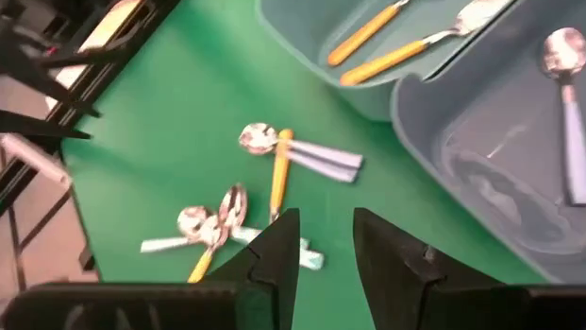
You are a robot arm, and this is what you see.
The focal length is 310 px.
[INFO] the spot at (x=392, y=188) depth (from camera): 12.1 inches
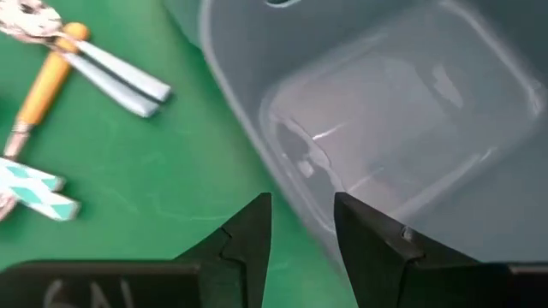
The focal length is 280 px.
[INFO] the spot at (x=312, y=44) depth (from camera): 8.5 inches
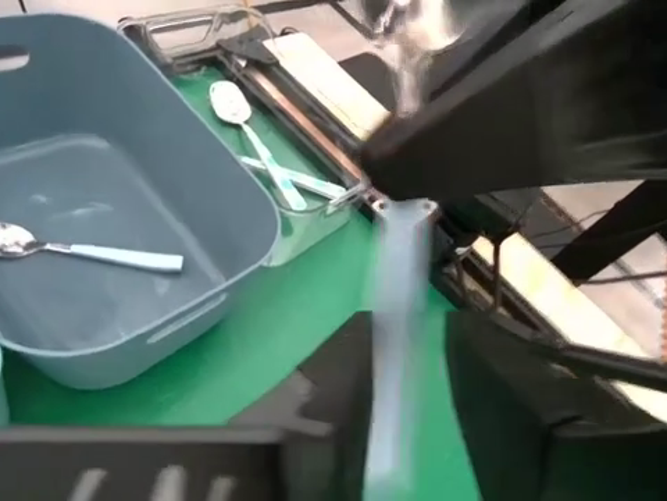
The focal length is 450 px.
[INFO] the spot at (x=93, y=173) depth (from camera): 17.4 inches
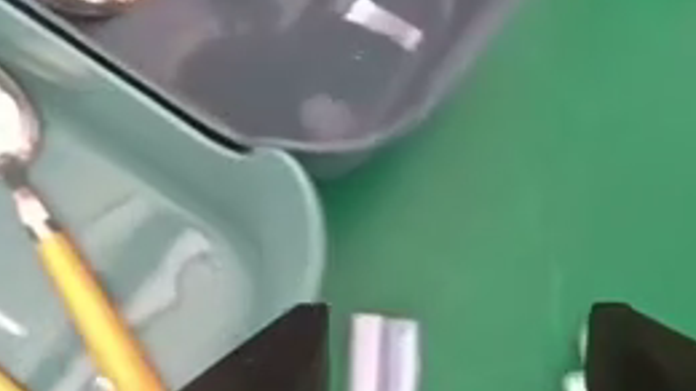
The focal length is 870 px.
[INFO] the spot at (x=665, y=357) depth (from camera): 3.4 inches
